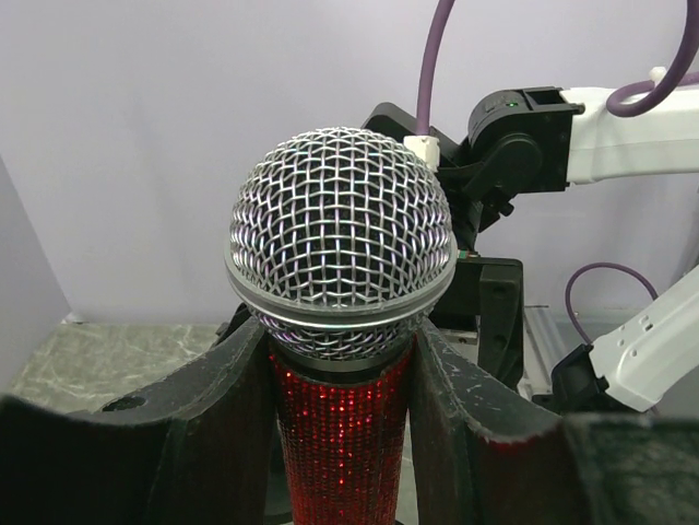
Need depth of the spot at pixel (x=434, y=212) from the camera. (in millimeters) The depth is 98 millimeters.
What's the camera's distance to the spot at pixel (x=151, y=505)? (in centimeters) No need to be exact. About 6 centimeters from the camera.
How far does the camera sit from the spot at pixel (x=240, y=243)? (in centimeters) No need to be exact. Depth: 10 centimeters.
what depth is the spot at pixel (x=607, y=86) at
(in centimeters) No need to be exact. Somewhere near 57 centimeters.
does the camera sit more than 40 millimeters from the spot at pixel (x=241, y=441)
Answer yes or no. yes
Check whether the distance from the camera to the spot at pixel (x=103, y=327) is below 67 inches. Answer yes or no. yes
